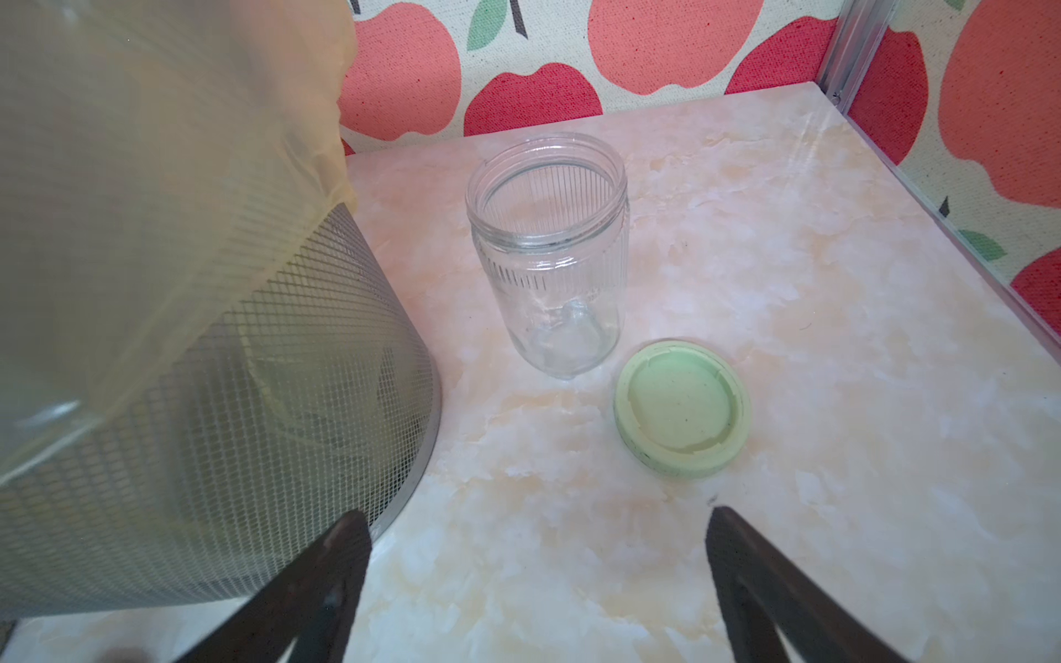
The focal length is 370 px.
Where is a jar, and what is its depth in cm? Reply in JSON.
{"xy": [572, 266], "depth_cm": 17.5}
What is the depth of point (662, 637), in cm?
18.1
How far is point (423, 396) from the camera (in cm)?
24.7
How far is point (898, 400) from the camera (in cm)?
22.3
